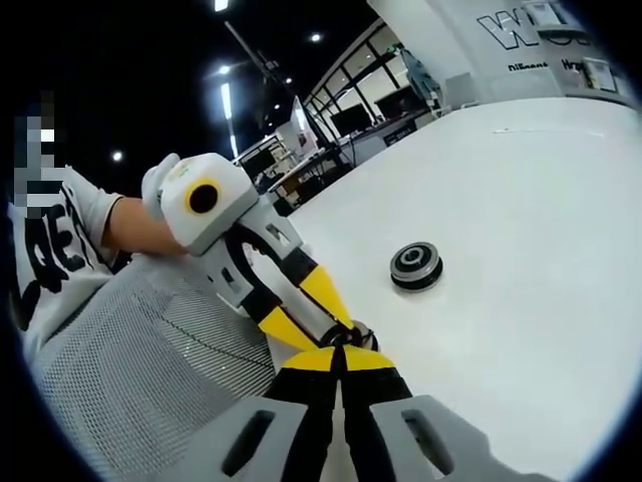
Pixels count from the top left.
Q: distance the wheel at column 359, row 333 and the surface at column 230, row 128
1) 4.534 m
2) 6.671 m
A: 1
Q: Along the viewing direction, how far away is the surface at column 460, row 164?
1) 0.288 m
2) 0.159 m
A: 1
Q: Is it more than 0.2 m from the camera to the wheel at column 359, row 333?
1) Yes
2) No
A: 2
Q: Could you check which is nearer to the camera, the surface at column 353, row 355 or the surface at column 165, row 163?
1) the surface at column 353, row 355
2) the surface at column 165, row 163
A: 1
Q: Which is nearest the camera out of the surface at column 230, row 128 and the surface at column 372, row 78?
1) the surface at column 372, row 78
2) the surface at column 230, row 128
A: 1
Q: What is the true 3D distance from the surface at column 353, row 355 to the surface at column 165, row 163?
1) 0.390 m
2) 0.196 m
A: 2
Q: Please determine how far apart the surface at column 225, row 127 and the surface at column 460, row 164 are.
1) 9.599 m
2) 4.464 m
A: 2
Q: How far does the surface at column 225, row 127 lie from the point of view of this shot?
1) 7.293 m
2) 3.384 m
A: 2
